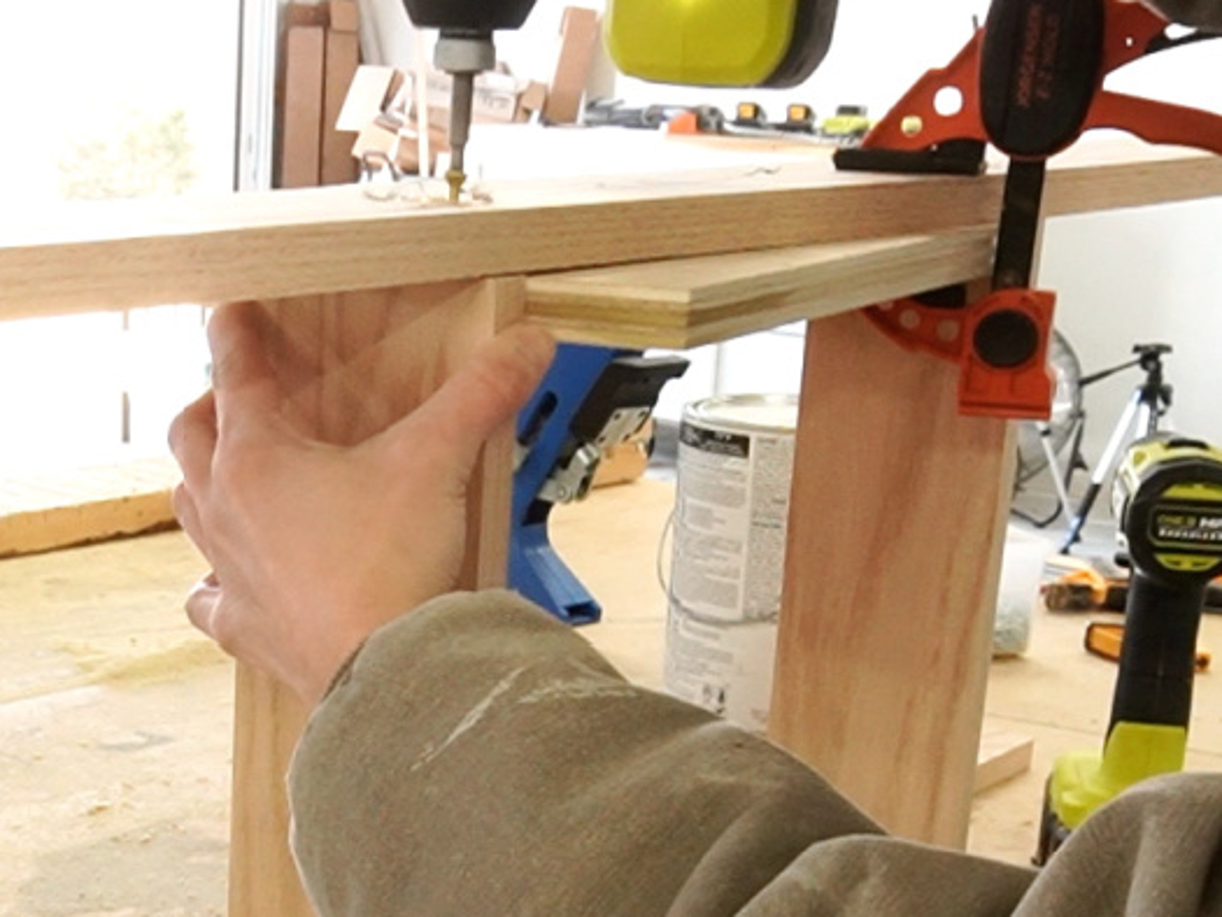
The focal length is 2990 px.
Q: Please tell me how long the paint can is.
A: 0.18m.
